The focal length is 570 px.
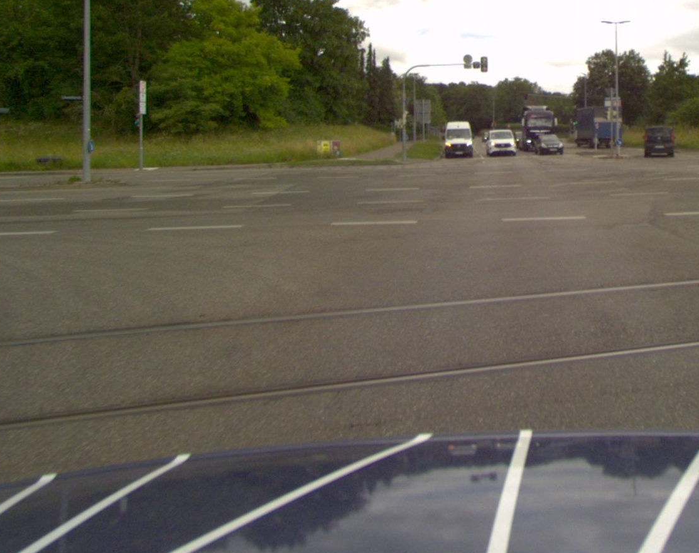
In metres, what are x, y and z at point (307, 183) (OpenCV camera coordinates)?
(-1.37, -3.36, 22.01)

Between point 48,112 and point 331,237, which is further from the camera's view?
point 48,112

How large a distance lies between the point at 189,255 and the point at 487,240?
4.39 m

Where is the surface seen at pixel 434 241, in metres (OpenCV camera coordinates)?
(1.35, -0.50, 9.10)

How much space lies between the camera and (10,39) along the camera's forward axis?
46892 millimetres

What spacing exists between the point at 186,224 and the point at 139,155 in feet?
83.4

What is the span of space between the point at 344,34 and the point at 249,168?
34.2 metres

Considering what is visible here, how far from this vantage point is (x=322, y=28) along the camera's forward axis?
58089 millimetres

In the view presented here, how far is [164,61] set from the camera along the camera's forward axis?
46541mm

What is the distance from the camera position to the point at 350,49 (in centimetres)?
6075

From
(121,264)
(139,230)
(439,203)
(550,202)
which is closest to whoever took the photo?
(121,264)

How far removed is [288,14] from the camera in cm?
5698

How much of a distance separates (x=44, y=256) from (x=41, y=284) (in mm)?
2122

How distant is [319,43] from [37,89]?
2261cm

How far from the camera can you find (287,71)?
57.4m

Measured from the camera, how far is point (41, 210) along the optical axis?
16955mm

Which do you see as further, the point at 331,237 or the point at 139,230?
the point at 139,230

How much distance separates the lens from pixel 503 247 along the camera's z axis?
822 centimetres

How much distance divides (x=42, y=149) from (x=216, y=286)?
130 ft

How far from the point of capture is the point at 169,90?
140 ft

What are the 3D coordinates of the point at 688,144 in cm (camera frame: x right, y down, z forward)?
(3047, -1106, 4540)

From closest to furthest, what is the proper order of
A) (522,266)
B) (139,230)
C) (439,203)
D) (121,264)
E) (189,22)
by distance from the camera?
(522,266) → (121,264) → (139,230) → (439,203) → (189,22)

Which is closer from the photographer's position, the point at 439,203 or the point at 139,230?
the point at 139,230
